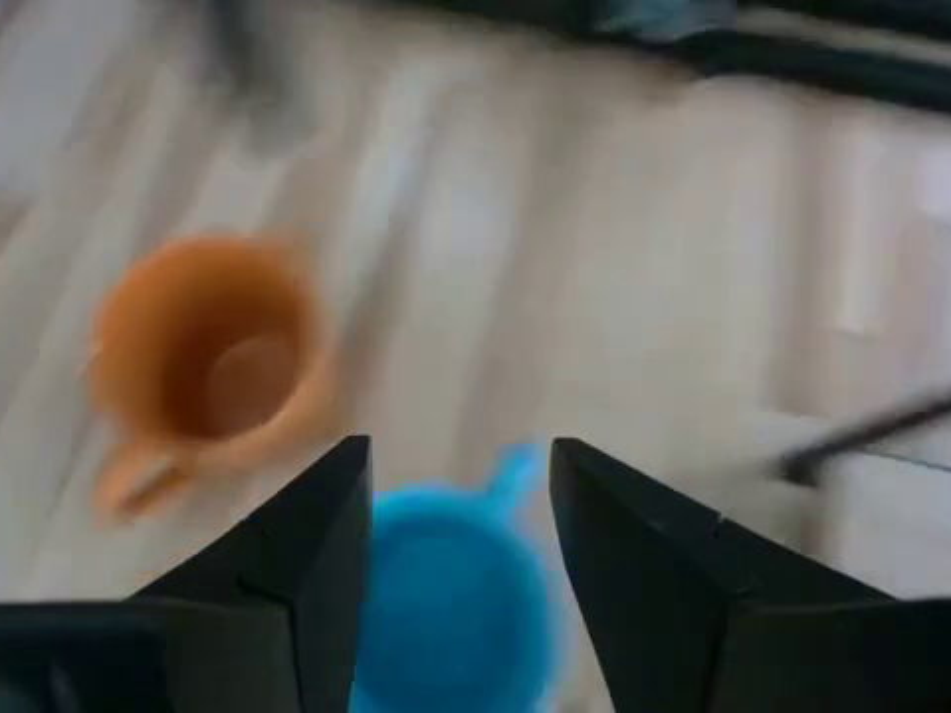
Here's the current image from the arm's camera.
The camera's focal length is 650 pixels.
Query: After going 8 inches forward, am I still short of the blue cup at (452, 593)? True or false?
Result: false
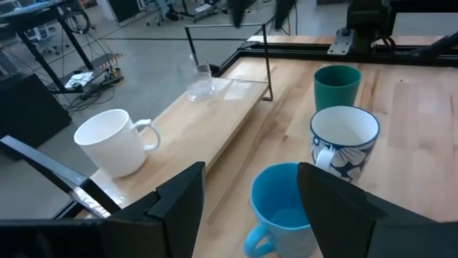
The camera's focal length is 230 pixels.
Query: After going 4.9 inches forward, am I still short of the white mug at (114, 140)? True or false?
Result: true
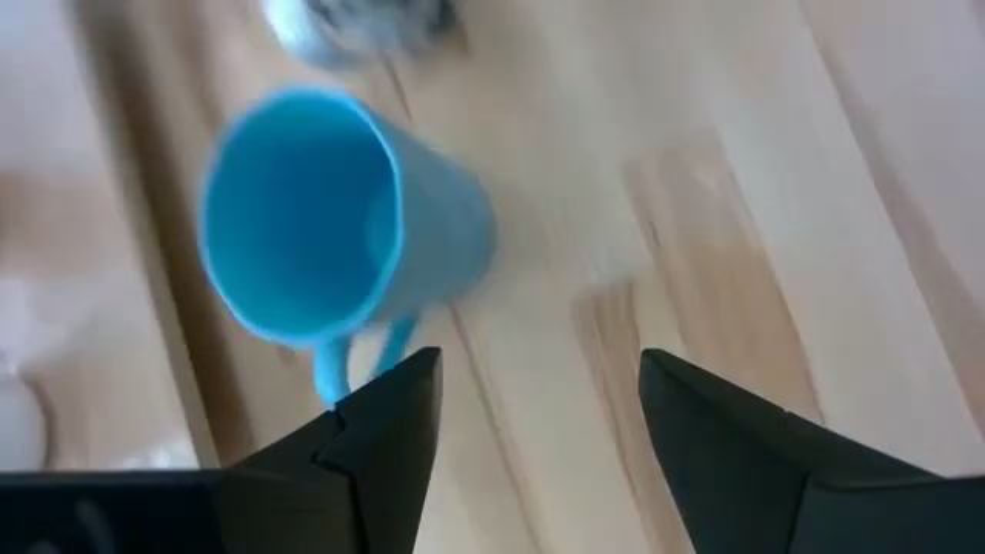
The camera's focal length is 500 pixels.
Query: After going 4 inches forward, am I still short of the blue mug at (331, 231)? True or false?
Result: true
